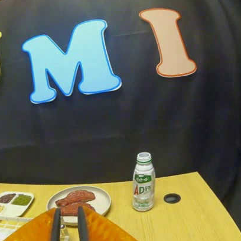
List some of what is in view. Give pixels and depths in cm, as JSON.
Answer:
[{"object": "bottle", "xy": [143, 182], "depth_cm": 46.1}, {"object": "pale dish", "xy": [102, 201], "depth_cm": 54.3}, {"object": "small tray", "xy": [9, 203], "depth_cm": 50.7}]

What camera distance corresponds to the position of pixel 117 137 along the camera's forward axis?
66.9cm

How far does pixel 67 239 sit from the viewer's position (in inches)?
14.44

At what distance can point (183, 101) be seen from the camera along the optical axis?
660 mm

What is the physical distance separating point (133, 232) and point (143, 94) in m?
0.478

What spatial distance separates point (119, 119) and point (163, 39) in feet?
1.181

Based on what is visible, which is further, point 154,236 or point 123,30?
point 123,30

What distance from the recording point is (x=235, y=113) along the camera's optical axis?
2.266 feet

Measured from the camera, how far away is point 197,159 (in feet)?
2.324

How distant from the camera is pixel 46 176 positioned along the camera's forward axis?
27.53 inches

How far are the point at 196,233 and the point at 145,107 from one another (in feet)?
1.526

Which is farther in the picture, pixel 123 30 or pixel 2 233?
pixel 123 30

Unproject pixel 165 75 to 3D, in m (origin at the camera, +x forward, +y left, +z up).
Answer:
(0.634, -0.157, 0.171)

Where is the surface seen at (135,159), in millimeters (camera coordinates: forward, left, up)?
(685, -58, -159)

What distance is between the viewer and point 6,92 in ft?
2.121

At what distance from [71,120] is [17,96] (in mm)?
240

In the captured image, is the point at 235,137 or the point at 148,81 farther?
the point at 235,137

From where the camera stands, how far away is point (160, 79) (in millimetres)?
636
